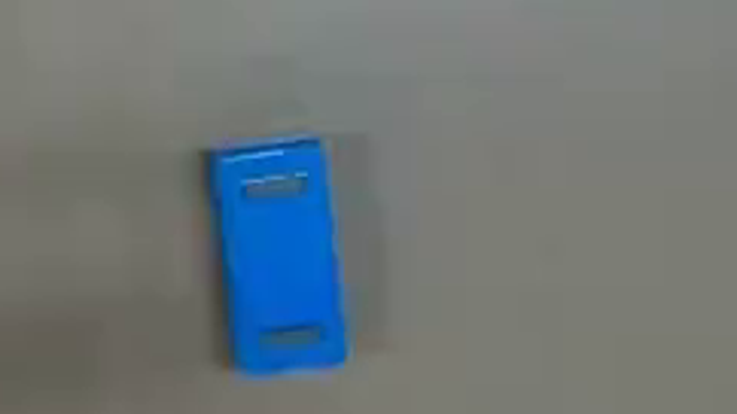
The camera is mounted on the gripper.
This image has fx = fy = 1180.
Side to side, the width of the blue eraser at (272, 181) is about 5.4 cm.
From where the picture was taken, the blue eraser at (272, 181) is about 54.8 cm away.
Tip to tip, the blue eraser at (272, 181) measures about 10.9 cm.
